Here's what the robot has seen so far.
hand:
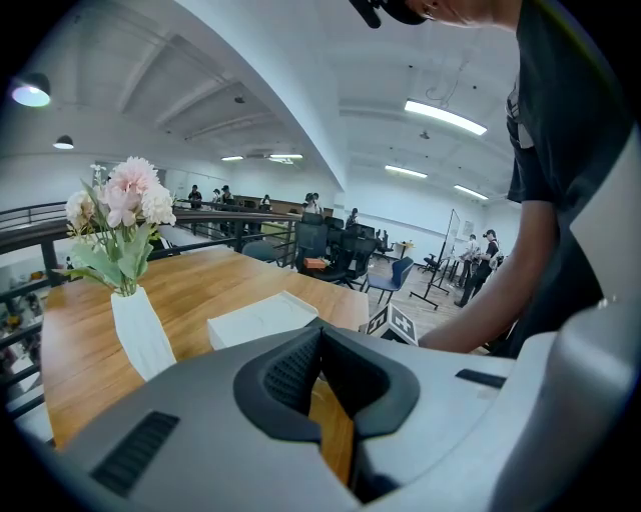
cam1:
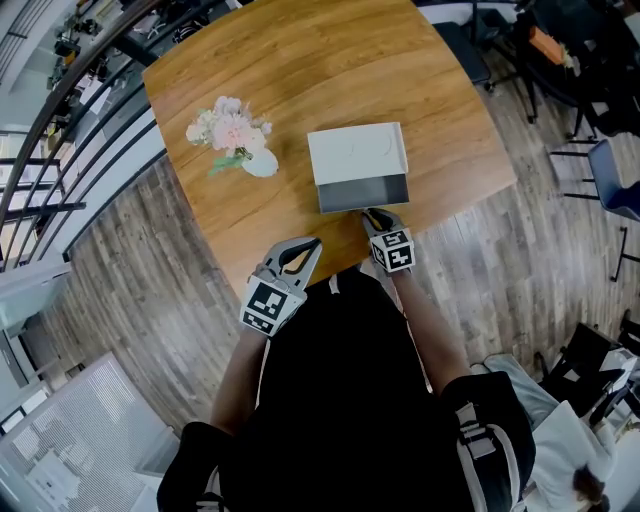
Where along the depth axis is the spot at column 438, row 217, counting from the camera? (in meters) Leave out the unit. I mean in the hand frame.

5.05

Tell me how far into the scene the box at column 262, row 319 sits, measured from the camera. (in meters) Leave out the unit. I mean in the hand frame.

0.35

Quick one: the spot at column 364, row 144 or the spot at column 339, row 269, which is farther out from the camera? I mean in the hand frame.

spot at column 364, row 144

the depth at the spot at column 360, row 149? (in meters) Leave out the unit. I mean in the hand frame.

4.37

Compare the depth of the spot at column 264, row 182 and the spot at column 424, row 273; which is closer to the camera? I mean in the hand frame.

spot at column 424, row 273

